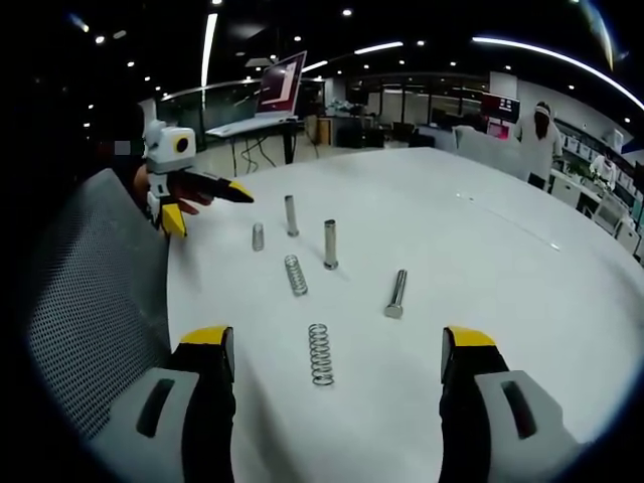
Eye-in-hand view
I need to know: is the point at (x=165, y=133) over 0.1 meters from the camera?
Yes.
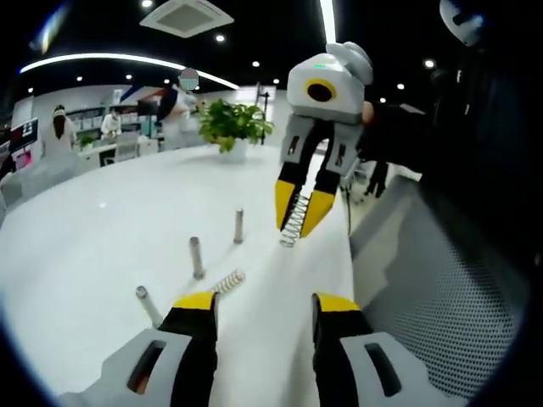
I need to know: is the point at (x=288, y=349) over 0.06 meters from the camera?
Yes.
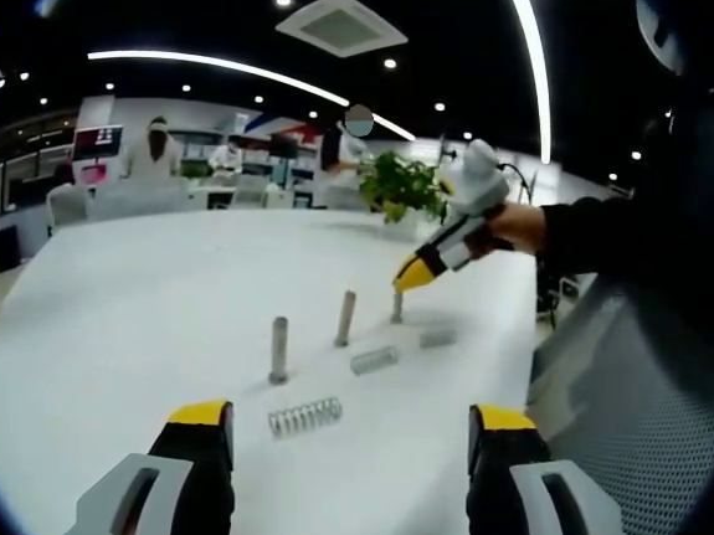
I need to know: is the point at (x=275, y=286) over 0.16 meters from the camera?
Yes.
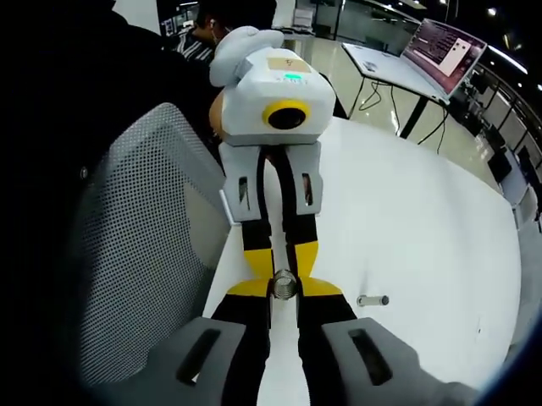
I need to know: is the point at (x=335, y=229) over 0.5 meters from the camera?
No.
